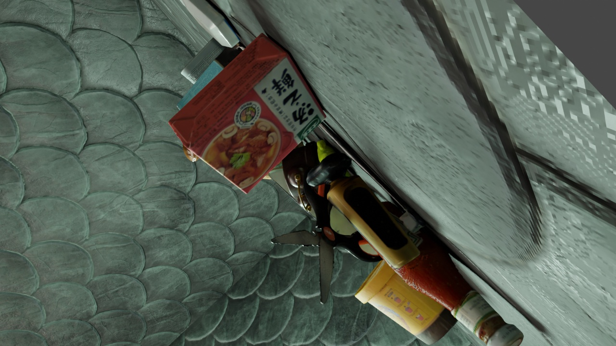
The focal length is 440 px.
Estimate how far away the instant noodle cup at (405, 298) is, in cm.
60.0
